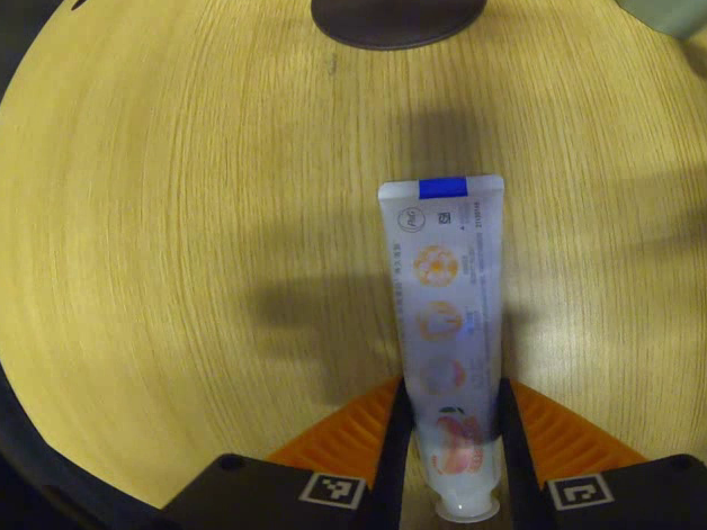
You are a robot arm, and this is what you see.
The distance between the lens and the white toothpaste tube located at (445, 292) is 11.0 centimeters.
The estimated distance from the wooden desktop located at (163, 200) to the white toothpaste tube located at (445, 292) is 15.6 centimeters.
The distance between the lens and the spot at (313, 215) is 15.4 centimeters.
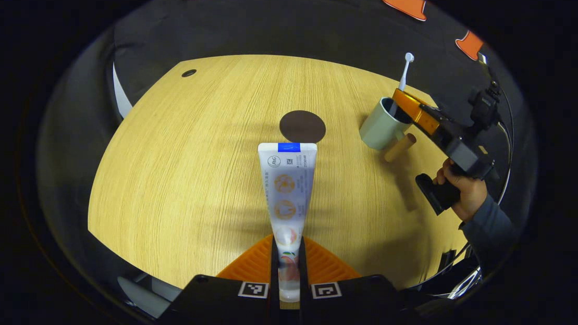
The distance between the lens and the dark round coaster located at (302, 126) is 32.9 centimeters.
The estimated distance from the white toothpaste tube located at (287, 184) to the pale green cup located at (382, 125) is 25.2 centimeters.
The distance between the lens and the white toothpaste tube located at (287, 184) is 10.3 centimeters.
